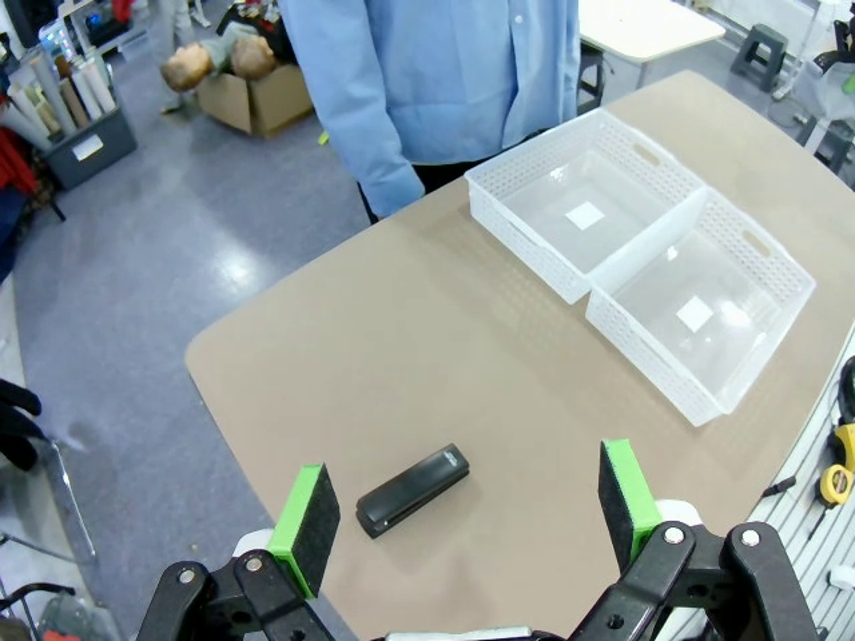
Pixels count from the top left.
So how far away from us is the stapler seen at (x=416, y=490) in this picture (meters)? around 0.434 m
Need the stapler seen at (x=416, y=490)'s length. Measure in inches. around 4.7 in
